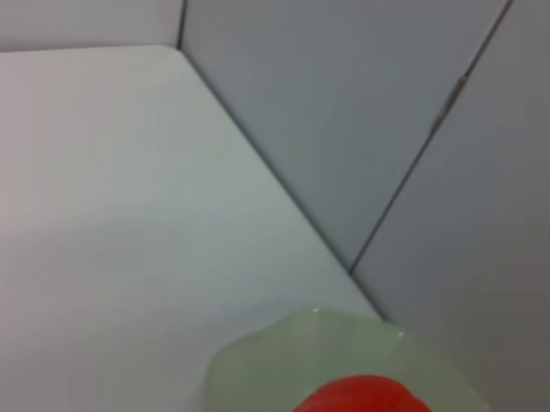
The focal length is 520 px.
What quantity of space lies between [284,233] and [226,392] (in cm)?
17.3

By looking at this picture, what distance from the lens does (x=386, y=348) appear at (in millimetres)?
403

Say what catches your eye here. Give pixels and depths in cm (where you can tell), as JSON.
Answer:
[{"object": "red-orange orange", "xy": [361, 396]}, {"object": "pale green fruit plate", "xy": [257, 368], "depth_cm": 38.5}]

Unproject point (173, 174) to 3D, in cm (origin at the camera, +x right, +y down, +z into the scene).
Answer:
(-10.7, -3.2, 51.8)

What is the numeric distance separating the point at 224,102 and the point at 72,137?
7.51 inches

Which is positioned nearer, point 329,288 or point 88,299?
point 88,299

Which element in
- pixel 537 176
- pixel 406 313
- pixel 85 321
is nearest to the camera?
pixel 537 176

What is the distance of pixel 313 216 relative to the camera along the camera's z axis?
536 millimetres

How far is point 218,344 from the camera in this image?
0.399m

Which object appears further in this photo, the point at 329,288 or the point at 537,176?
the point at 329,288

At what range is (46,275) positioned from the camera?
1.325 feet

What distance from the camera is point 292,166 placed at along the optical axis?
0.549 metres

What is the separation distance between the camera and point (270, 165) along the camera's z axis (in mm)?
581

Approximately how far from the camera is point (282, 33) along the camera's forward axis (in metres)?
0.514

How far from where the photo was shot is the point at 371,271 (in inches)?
18.96

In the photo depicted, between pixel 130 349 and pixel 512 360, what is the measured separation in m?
0.275

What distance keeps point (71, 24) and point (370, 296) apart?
45.3 centimetres

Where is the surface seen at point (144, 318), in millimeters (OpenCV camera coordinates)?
(-104, 86, 400)
